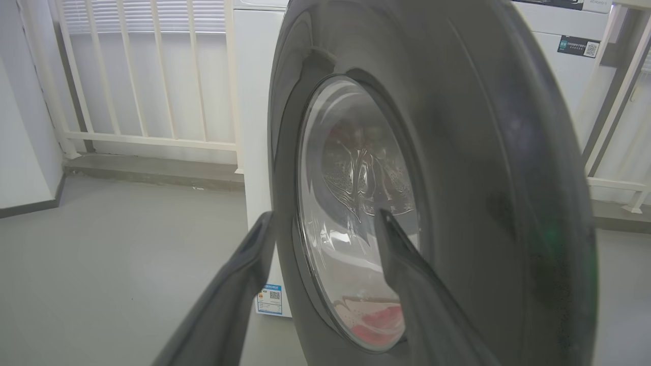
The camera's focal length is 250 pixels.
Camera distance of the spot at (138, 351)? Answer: Looks like 591 mm.
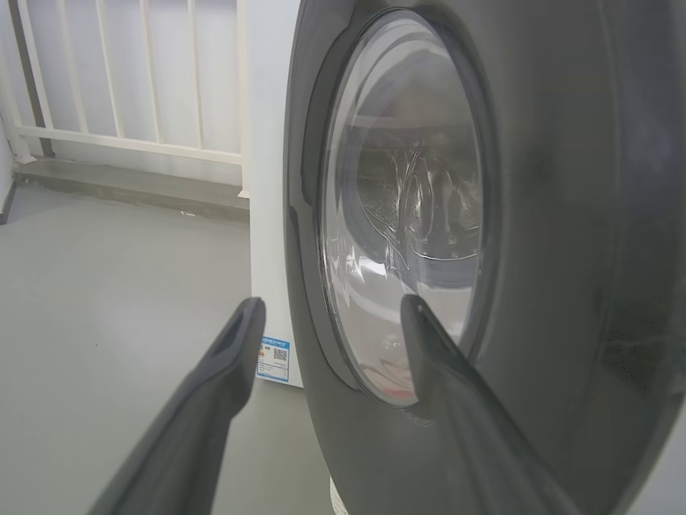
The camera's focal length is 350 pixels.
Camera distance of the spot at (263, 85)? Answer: Looks like 440 mm.
